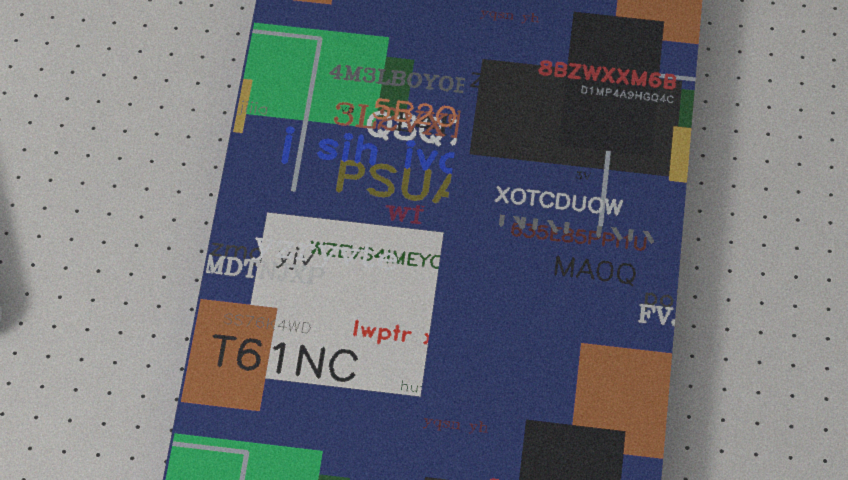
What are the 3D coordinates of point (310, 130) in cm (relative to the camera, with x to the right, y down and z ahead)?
(-3.4, -3.2, 72.0)

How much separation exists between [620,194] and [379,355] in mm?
88

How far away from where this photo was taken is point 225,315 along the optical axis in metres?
0.690

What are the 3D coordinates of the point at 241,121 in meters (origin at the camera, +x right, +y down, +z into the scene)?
(-0.054, -0.035, 0.721)

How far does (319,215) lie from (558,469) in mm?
105

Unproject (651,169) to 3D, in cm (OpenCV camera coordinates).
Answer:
(6.7, -2.1, 71.4)

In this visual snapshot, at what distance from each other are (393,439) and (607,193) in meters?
0.101

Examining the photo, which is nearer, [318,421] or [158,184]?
[318,421]

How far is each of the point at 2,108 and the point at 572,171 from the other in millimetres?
174

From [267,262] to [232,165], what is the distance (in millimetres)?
34

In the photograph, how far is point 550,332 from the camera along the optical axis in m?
0.688

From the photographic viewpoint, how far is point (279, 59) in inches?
28.82

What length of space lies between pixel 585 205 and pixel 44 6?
18.2 centimetres

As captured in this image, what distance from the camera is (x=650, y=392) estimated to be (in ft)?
2.226

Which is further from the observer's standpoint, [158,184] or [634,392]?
[158,184]

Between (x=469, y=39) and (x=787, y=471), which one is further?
(x=469, y=39)

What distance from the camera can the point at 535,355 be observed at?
2.244 feet

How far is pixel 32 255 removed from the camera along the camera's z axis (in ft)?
2.329

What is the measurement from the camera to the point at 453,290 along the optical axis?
0.694 metres

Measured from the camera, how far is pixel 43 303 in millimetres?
702

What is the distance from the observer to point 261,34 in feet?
2.416
